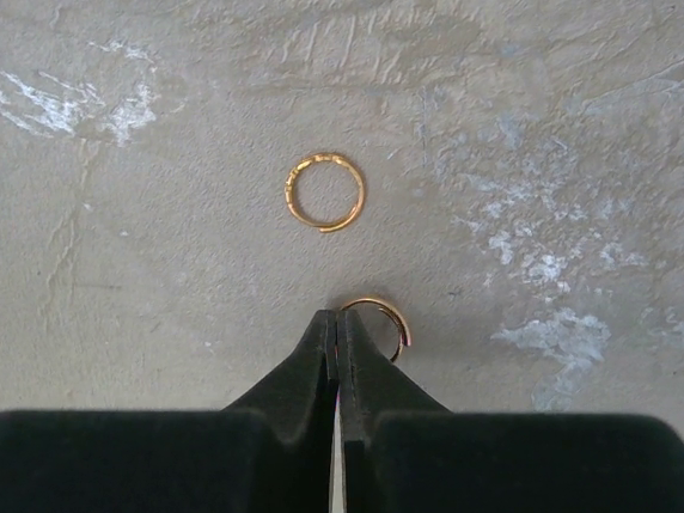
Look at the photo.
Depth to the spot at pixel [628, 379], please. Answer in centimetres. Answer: 15.5 cm.
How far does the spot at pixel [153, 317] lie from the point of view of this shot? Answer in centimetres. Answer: 15.6 cm.
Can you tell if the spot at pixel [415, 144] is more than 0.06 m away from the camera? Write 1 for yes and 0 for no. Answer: 1
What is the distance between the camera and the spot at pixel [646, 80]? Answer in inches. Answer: 5.0 in.
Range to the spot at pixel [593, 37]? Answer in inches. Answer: 4.9 in.
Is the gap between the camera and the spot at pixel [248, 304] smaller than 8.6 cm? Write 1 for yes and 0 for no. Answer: 0
